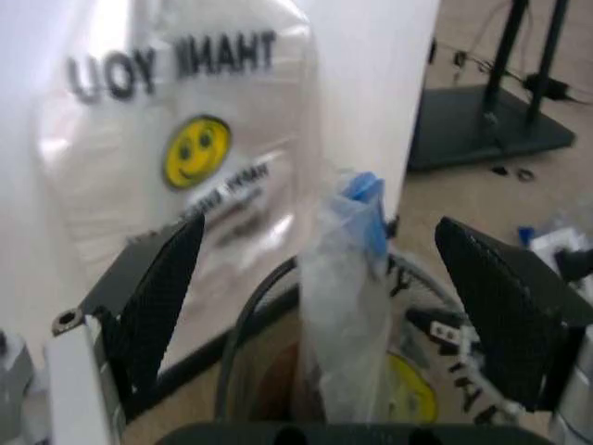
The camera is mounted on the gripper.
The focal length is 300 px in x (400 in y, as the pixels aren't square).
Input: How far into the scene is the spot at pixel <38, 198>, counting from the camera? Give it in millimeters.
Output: About 327mm.
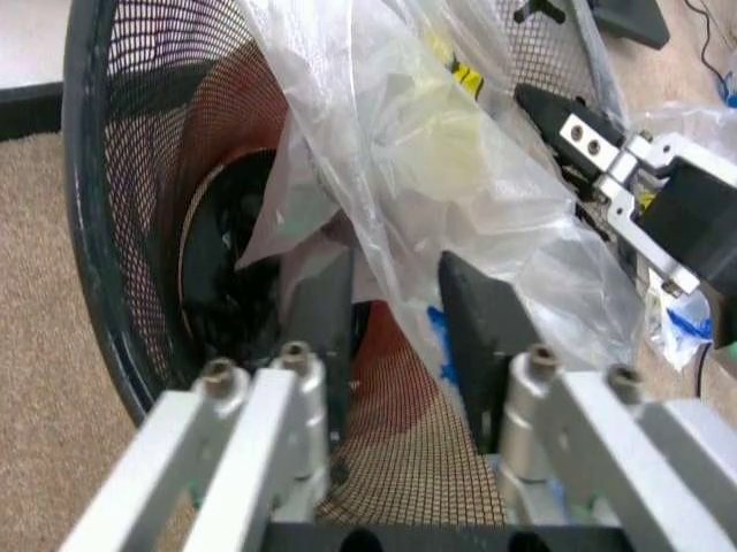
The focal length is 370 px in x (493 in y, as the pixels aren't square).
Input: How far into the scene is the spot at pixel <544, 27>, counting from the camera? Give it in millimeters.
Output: About 195mm.
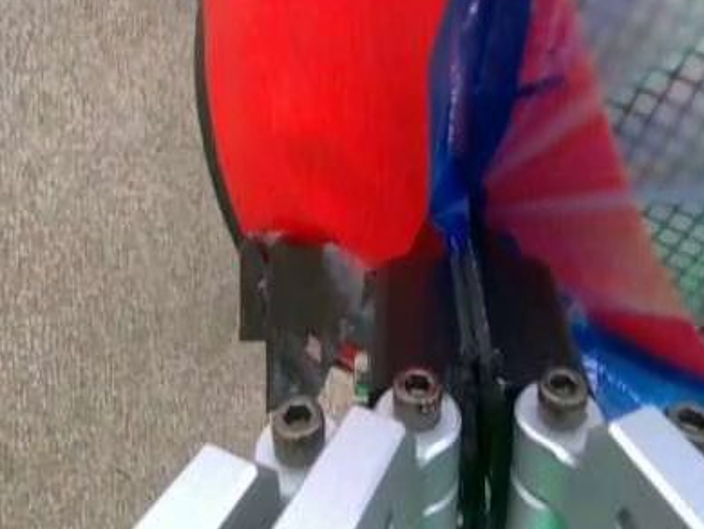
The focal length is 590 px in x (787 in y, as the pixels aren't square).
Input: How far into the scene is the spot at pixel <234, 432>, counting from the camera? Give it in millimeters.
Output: About 355mm.
